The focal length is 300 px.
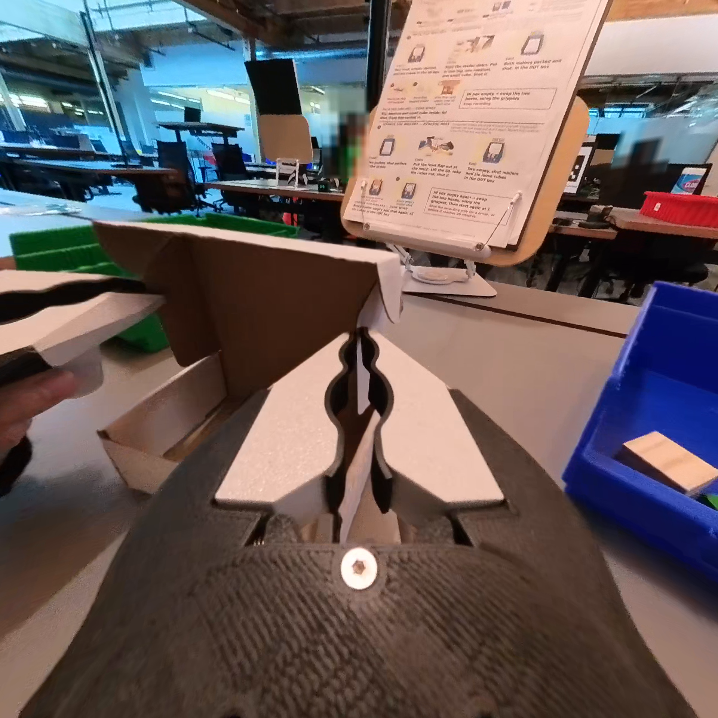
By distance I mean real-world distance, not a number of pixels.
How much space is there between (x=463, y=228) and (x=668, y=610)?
1.470 feet

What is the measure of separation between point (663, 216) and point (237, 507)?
208.8 centimetres

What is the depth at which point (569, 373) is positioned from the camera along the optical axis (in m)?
0.359

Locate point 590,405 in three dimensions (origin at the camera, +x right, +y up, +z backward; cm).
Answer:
(23.9, -4.8, -31.0)

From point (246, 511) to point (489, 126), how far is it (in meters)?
0.581

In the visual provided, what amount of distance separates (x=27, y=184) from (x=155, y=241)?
503.5 cm

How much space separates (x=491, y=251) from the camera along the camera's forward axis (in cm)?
44.9

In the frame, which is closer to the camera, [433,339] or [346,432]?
[346,432]

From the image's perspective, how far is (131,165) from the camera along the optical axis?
307.3 centimetres

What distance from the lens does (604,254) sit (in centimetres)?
154.1

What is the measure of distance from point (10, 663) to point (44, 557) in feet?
0.154

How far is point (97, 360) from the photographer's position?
0.174 m

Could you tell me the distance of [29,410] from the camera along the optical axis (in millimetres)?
155

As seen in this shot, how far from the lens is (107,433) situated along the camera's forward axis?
178 millimetres

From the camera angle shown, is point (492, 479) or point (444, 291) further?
point (444, 291)

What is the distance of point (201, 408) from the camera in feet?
0.784

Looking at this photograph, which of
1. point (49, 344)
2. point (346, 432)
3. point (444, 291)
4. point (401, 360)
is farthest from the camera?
point (444, 291)

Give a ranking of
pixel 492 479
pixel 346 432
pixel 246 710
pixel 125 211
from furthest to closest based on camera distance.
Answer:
pixel 125 211 → pixel 346 432 → pixel 492 479 → pixel 246 710

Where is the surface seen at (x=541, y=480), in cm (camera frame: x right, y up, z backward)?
(4.1, -2.8, -6.8)

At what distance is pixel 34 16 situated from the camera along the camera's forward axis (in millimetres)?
4579

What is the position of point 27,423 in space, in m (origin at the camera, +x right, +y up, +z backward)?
(-0.188, -0.037, -0.171)

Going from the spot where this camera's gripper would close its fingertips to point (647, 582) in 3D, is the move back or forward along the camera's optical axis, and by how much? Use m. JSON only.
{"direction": "forward", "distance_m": 0.023}

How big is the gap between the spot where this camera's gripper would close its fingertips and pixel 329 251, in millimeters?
45

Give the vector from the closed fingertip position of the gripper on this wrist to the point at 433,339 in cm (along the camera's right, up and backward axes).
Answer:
(10.2, 1.2, -26.0)

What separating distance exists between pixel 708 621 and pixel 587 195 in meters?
3.406

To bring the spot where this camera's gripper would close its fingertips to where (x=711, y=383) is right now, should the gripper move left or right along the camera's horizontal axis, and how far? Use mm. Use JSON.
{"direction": "right", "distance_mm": 390}

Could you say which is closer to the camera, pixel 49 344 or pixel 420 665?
pixel 420 665
